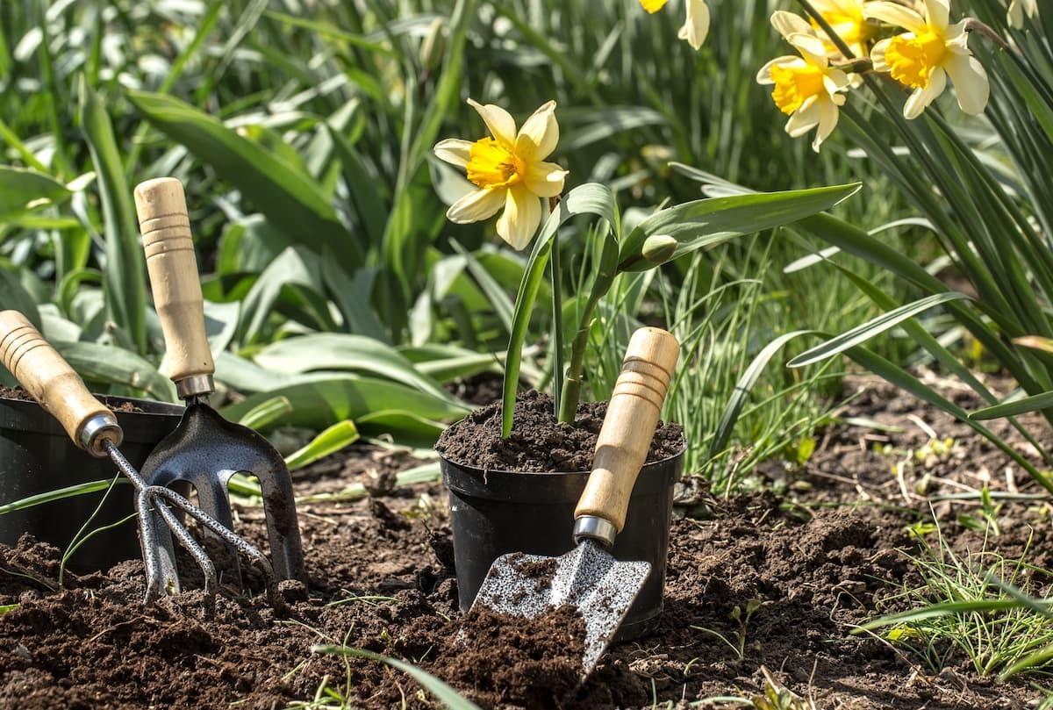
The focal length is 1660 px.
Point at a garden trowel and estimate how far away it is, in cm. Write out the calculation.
Position in the image: (595, 514)
Opposite edges: (583, 675), (664, 331)
Size in the image = sqrt((664 - 583)^2 + (675 - 331)^2) = 353 px
Physical size: about 20.7 cm
Distance = focal length * physical size / size in the image = 1660 * 20.7 / 353 = 97.3 cm
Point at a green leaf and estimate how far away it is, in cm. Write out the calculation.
Position in the image: (116, 224)
Opposite edges: (82, 78), (139, 352)
Size in the image = sqrt((139 - 82)^2 + (352 - 78)^2) = 280 px
Physical size: about 24.8 cm
Distance = focal length * physical size / size in the image = 1660 * 24.8 / 280 = 147.0 cm
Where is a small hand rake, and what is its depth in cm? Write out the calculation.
Position in the image: (191, 380)
Opposite edges: (147, 182), (280, 577)
Size in the image = sqrt((280 - 147)^2 + (577 - 182)^2) = 417 px
Physical size: about 27.1 cm
Distance = focal length * physical size / size in the image = 1660 * 27.1 / 417 = 107.9 cm
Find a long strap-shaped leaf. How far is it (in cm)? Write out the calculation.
Position in the image: (535, 277)
Opposite edges: (501, 435), (590, 182)
Size in the image = sqrt((590 - 501)^2 + (435 - 182)^2) = 268 px
Physical size: about 16.0 cm
Distance = focal length * physical size / size in the image = 1660 * 16.0 / 268 = 99.1 cm
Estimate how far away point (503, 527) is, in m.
1.014
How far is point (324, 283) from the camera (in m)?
1.671
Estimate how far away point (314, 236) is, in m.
1.726
